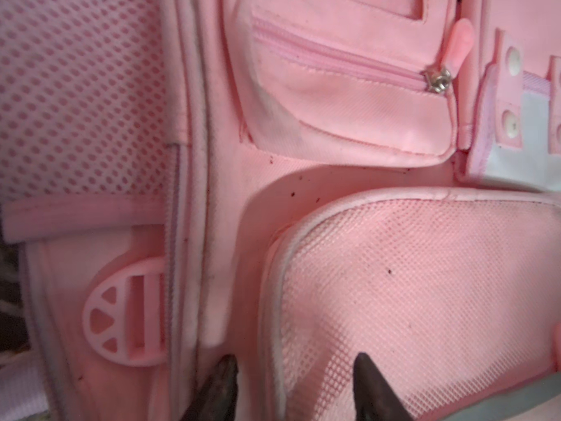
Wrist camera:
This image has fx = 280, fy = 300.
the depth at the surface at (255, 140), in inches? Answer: Roughly 3.6 inches.
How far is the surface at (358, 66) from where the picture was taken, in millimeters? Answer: Roughly 101 millimeters.
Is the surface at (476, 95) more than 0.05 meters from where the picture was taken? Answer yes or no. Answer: Yes.
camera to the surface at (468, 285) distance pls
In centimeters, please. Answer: Roughly 12.8 centimeters.
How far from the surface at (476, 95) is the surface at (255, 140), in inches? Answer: Roughly 4.3 inches.
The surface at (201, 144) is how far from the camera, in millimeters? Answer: Roughly 82 millimeters.
